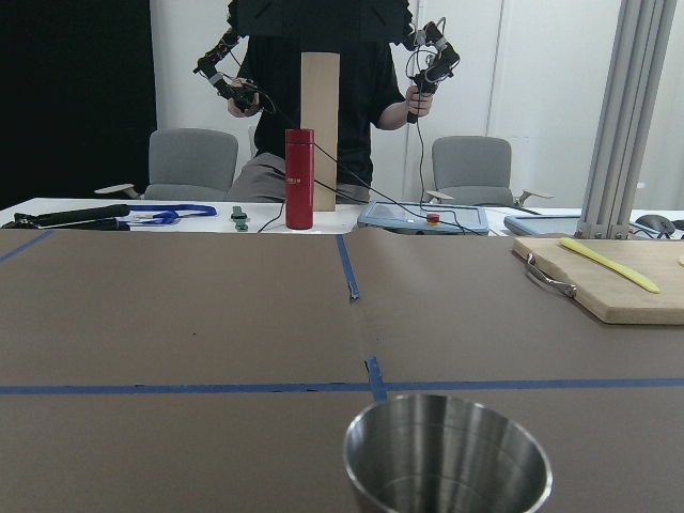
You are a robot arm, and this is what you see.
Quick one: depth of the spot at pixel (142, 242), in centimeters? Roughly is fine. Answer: Close to 67 cm.
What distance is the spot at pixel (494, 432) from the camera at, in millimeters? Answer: Roughly 133 mm.
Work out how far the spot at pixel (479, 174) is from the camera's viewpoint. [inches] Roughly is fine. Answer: The depth is 97 in.
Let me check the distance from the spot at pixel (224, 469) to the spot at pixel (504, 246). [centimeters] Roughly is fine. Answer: I get 54 cm.
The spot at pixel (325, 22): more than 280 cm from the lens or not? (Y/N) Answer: N
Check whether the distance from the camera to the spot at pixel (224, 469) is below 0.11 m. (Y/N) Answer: N
